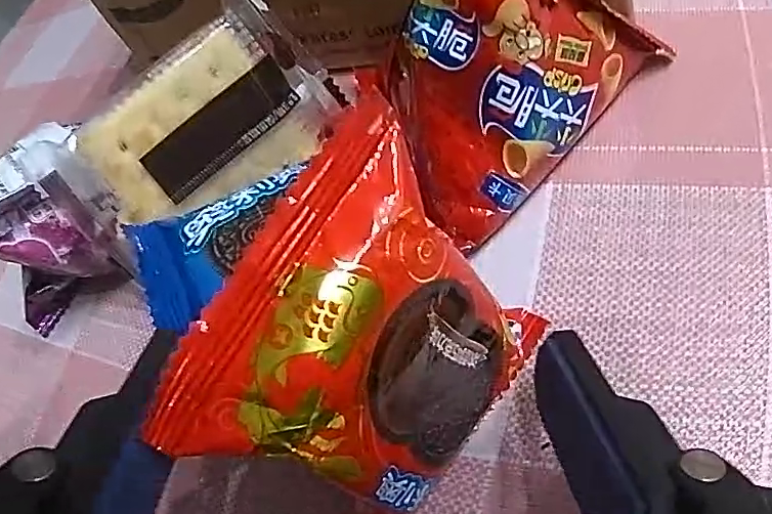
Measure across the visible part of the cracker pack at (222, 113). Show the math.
Physical span ≈ 8.4 cm
Opposite edges: (115, 217), (295, 43)
Span in pixels = √((295 - 115)² + (217 - 43)²) = 250 px
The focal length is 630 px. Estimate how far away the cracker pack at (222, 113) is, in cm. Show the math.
Depth = focal length × physical span / span in pixels = 630 × 8.4 / 250 = 21.2 cm
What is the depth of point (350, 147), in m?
0.116
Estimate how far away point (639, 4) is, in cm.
22.6
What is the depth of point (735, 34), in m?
0.198
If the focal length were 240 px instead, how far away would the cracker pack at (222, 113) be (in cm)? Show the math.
Depth = focal length × physical span / span in pixels = 240 × 8.4 / 250 = 8.1 cm
